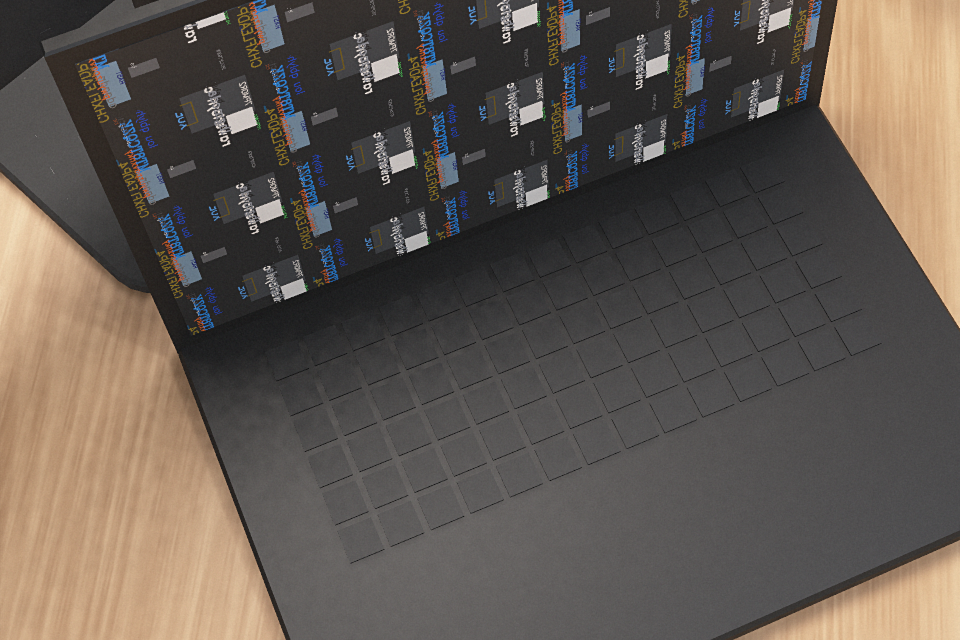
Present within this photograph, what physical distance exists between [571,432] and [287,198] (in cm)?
16.5

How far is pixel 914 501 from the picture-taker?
2.289 ft

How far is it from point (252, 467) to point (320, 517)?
0.04 metres

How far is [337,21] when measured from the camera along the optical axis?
2.002 ft

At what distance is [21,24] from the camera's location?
2.247 feet

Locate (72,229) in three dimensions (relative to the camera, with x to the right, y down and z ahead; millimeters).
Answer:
(-198, -44, 773)

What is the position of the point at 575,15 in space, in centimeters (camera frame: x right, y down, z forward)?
(4.0, -12.7, 66.3)

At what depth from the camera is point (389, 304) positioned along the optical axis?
2.450ft

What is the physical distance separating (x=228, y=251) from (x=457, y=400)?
0.12 m

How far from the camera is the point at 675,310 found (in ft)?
2.43

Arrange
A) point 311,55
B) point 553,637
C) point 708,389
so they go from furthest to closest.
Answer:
point 708,389 → point 553,637 → point 311,55

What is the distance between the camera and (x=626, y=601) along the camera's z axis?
68.1 cm

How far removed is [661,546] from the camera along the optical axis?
692 millimetres

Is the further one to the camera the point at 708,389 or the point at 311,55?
the point at 708,389

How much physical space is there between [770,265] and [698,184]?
55mm

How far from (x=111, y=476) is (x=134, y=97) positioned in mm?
204

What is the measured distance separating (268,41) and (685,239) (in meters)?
0.24

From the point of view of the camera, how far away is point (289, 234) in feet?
2.31

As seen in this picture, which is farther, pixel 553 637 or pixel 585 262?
pixel 585 262

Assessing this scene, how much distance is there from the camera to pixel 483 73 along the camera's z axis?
26.34 inches

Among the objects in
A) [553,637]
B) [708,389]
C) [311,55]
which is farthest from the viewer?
[708,389]

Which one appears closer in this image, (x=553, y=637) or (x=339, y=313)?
(x=553, y=637)

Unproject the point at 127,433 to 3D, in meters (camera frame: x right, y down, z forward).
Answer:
(-0.163, 0.053, 0.735)
